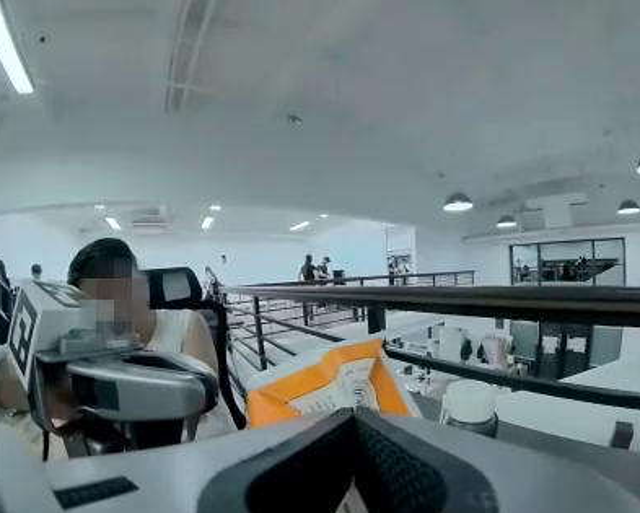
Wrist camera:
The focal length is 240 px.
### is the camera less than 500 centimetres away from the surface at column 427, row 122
Yes

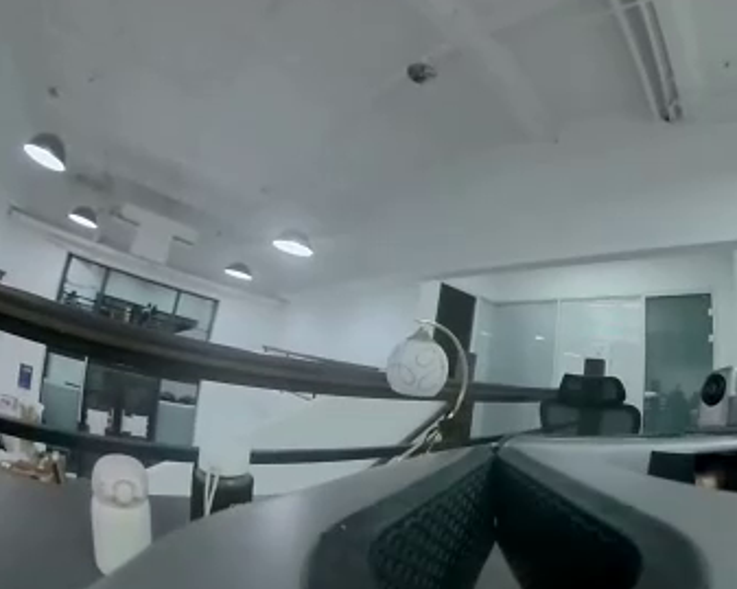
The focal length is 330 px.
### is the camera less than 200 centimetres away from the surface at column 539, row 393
Yes

